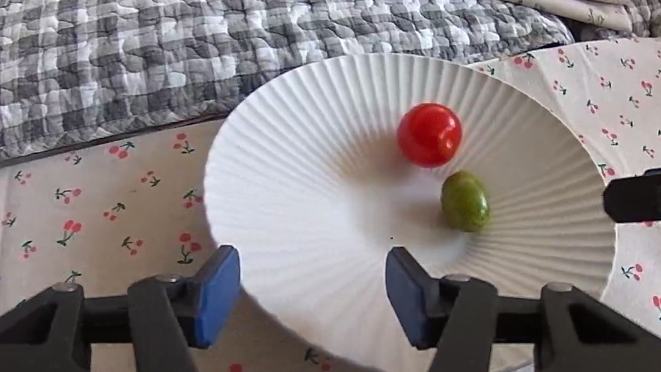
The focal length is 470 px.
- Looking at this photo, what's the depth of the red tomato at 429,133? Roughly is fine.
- 255 mm
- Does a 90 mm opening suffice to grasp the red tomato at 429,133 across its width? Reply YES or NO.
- YES
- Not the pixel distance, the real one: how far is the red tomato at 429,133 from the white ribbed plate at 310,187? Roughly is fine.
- 72 mm
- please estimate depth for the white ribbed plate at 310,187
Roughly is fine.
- 254 mm
